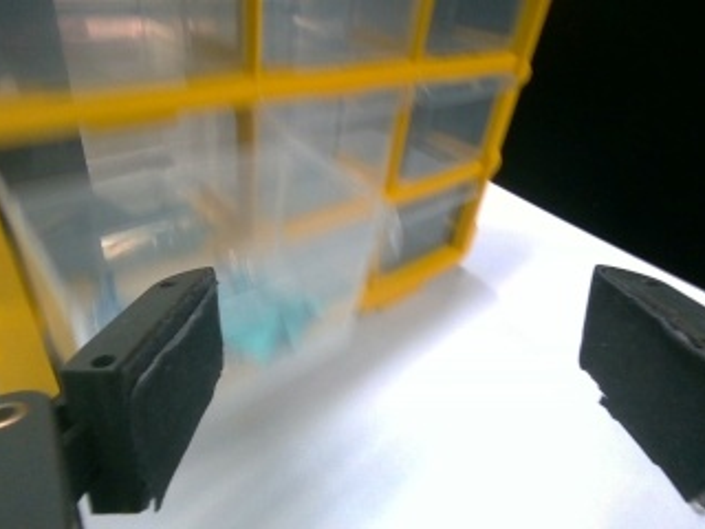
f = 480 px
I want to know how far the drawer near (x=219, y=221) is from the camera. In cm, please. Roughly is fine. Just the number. 22
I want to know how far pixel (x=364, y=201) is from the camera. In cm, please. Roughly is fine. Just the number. 20
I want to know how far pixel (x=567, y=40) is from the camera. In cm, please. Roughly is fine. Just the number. 102
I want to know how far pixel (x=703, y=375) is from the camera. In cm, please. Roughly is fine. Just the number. 7
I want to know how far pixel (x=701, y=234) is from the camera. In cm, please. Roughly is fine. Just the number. 94
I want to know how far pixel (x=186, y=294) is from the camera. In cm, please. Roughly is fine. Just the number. 8
